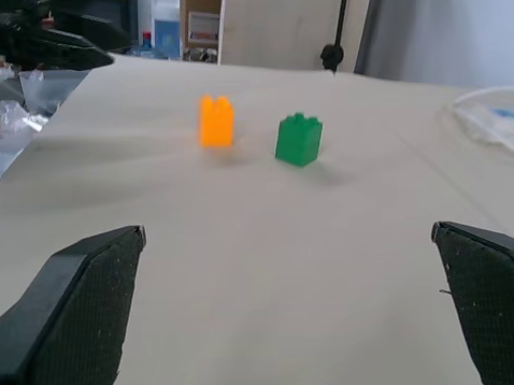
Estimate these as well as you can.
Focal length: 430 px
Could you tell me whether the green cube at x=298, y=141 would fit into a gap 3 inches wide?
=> Yes.
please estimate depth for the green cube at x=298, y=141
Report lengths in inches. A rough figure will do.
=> 16 inches.
